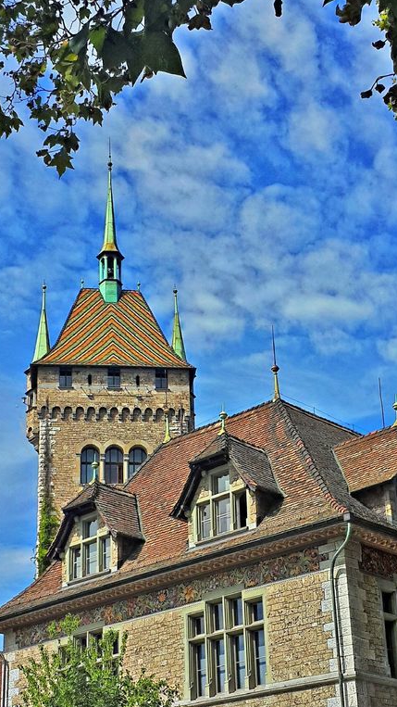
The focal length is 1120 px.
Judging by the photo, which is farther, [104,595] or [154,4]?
[104,595]

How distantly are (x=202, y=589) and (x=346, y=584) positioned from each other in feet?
14.6

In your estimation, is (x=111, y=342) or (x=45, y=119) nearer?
(x=45, y=119)

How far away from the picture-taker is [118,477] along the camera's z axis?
65.2 m

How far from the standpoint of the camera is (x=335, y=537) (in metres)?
23.7

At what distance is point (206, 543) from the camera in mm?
26783

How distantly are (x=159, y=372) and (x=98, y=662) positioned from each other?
1980 inches

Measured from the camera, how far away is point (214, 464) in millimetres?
27273

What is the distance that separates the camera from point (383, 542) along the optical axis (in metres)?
24.2

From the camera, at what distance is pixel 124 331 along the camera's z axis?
72.3 metres

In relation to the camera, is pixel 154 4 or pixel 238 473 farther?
pixel 238 473

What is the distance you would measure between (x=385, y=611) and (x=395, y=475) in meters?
3.09

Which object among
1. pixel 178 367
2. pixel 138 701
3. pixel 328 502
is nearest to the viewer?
pixel 138 701

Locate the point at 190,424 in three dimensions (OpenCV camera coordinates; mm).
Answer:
(-511, 4379, 68805)

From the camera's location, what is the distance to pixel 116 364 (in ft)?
225

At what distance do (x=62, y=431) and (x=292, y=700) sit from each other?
43.1 metres

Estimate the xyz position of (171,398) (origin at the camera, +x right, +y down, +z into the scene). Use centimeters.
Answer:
(-165, 281, 6923)

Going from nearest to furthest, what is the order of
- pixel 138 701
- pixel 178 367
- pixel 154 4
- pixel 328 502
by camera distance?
pixel 154 4, pixel 138 701, pixel 328 502, pixel 178 367

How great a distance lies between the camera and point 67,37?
1028 cm

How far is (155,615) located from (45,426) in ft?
126

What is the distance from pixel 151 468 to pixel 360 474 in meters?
8.50

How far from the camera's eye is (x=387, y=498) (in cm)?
2588

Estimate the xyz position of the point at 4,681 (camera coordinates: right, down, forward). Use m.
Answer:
(-5.72, 9.63, 32.61)
